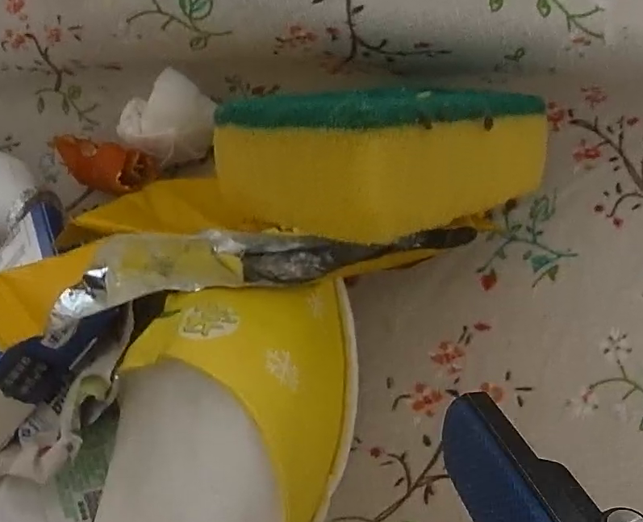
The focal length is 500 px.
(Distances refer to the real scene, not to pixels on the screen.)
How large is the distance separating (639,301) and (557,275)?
36mm

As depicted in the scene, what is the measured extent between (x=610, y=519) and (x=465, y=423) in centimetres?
3.7

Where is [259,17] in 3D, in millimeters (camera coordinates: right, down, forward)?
(-18, -79, 155)

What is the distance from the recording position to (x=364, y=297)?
0.615 ft

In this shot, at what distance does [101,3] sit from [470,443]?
0.180m

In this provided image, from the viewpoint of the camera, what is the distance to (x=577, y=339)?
0.561 feet

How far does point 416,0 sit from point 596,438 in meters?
0.160

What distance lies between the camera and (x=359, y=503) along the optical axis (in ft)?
0.558

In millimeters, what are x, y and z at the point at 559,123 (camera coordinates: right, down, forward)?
(98, -52, 187)

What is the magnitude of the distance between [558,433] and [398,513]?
62 mm

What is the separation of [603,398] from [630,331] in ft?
0.085

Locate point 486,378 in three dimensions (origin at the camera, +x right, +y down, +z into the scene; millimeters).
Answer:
(59, 41, 174)

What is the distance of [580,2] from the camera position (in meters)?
0.145

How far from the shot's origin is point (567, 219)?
18.1 cm

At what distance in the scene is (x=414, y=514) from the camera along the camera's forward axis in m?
0.166

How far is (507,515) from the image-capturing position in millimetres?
81

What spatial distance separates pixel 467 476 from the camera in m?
0.097

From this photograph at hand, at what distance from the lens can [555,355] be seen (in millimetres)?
171
